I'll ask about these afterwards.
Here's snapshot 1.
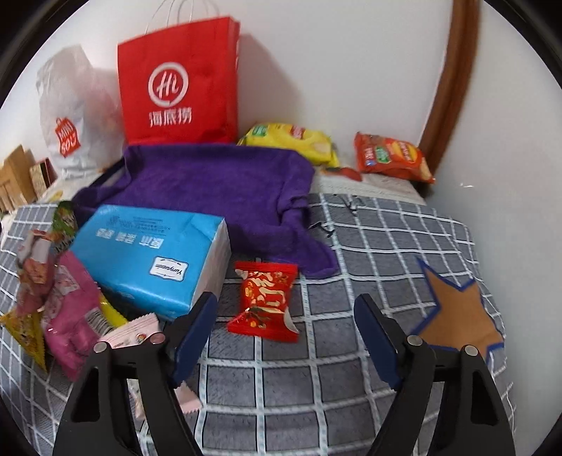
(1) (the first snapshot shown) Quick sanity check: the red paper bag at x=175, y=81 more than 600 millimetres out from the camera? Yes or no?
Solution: no
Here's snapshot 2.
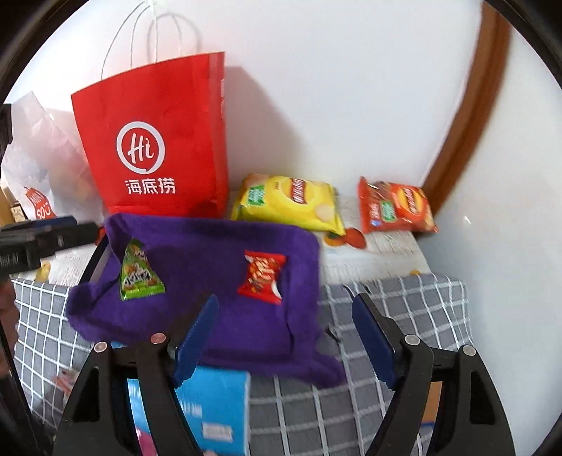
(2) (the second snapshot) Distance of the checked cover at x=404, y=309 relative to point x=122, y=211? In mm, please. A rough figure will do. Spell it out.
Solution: four hundred ninety-four millimetres
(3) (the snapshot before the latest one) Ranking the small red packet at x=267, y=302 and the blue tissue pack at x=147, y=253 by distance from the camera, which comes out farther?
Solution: the small red packet
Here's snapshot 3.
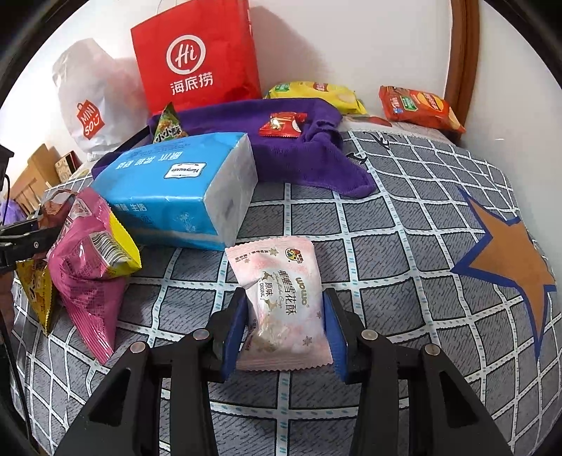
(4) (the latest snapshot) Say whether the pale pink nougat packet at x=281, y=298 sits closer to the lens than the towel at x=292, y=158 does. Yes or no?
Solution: yes
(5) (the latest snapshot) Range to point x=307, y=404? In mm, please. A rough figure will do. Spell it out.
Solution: eighty millimetres
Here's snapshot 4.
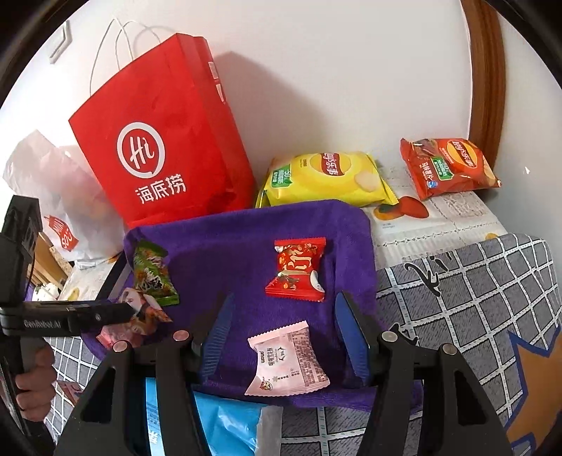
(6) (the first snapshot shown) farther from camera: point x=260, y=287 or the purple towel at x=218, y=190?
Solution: the purple towel at x=218, y=190
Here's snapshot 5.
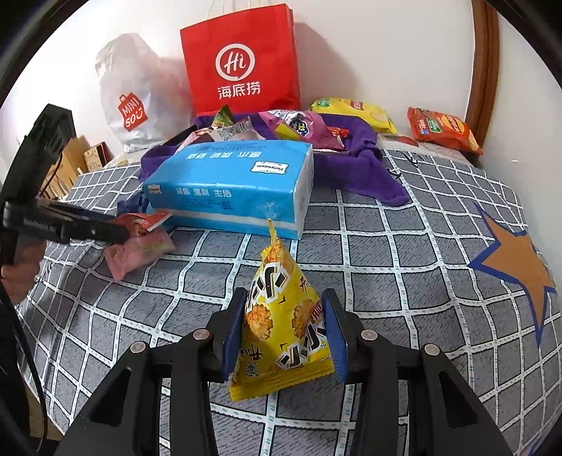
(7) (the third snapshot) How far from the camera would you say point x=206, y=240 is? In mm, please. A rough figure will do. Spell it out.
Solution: one hundred thirty-eight millimetres
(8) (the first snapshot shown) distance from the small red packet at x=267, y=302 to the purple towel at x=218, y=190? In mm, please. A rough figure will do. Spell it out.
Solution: one hundred ninety-three millimetres
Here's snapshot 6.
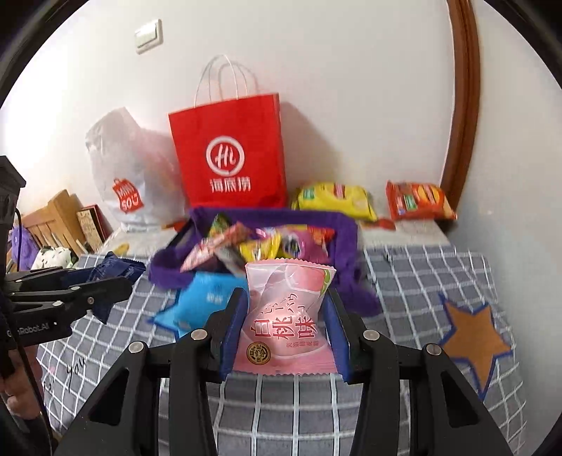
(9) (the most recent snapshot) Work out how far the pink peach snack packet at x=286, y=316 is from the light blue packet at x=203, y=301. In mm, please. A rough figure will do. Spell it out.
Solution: one hundred seventy-five millimetres
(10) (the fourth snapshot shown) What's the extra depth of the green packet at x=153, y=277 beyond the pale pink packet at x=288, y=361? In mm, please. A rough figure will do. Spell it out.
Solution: eighty-one millimetres
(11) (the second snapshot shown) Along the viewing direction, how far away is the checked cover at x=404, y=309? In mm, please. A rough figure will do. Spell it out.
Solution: two hundred eighty-two millimetres
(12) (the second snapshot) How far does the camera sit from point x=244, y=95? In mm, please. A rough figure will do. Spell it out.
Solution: two hundred ninety-two millimetres
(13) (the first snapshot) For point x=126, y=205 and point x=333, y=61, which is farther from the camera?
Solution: point x=333, y=61
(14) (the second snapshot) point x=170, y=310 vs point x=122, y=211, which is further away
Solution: point x=122, y=211
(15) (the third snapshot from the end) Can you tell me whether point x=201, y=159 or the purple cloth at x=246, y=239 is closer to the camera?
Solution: point x=201, y=159
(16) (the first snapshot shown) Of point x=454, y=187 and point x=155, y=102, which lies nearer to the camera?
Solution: point x=155, y=102
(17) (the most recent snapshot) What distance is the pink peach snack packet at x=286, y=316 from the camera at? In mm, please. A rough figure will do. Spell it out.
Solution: one hundred five millimetres
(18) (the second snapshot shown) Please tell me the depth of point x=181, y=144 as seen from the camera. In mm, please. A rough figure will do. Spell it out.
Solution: two hundred thirty-six millimetres
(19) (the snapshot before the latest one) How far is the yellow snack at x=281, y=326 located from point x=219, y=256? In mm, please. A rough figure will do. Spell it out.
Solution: one hundred five millimetres
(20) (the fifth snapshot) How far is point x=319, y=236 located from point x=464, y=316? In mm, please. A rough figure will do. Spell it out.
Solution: one hundred forty millimetres
